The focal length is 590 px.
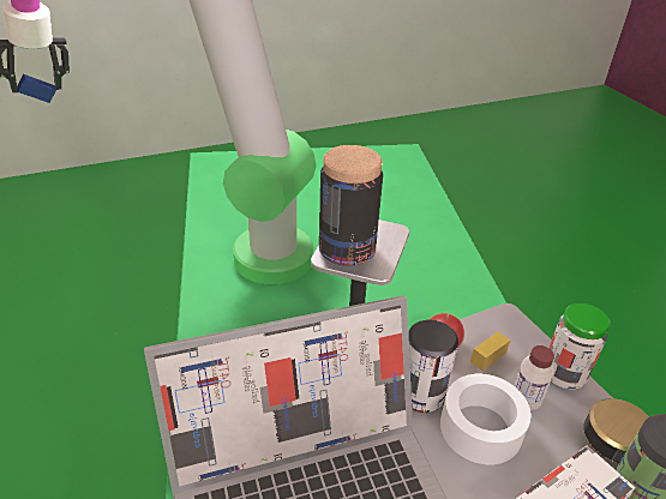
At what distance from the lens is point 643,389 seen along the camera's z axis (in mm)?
1902

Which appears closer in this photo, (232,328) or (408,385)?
(408,385)

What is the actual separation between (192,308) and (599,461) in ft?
2.06

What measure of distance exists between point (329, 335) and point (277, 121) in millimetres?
362

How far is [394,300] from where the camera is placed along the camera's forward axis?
72.0 centimetres

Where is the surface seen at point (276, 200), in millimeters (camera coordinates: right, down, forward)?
(-87, -75, 913)

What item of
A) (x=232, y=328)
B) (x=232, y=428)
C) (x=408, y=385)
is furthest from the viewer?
(x=232, y=328)

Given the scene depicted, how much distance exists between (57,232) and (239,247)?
1.72 metres

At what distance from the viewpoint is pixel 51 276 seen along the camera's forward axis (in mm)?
2241

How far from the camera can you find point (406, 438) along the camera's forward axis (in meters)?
0.77

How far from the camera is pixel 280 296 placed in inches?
39.24

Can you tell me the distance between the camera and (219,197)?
1.23 meters

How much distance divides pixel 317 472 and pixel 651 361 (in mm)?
1688

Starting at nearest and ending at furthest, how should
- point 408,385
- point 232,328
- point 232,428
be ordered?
1. point 232,428
2. point 408,385
3. point 232,328

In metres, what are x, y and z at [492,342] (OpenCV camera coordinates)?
(0.241, 0.140, 0.888)

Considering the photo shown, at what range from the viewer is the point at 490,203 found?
9.041 feet

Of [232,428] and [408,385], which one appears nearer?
[232,428]

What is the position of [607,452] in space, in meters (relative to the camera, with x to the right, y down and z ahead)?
(0.356, 0.263, 0.758)

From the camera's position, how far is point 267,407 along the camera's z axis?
704 mm

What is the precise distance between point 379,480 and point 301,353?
7.33 inches

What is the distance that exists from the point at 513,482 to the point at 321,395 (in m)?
0.27

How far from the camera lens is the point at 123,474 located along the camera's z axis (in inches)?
63.23
